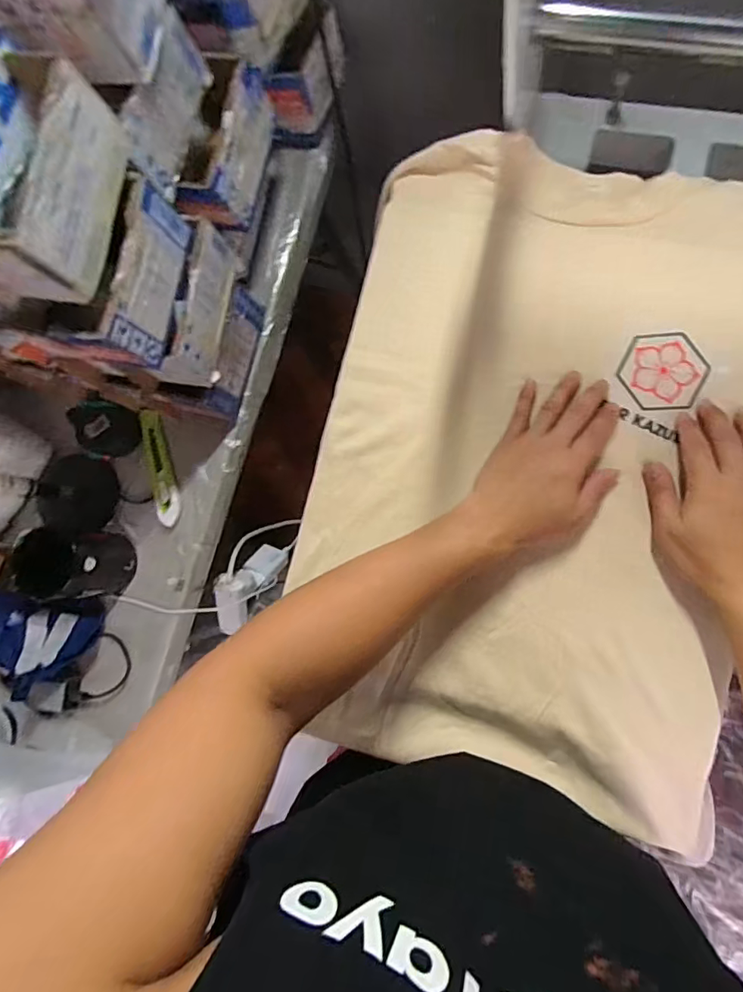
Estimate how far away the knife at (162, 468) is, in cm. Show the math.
Opposite edges: (149, 409), (173, 527)
Real size parallel to the image plane ~ 15.4 cm
Apparent size = sqrt((173 - 149)**2 + (527 - 409)**2) = 120 px
Focal length ~ 490 px
Distance = focal length * real size / apparent size = 490 * 15.4 / 120 = 62.9 cm
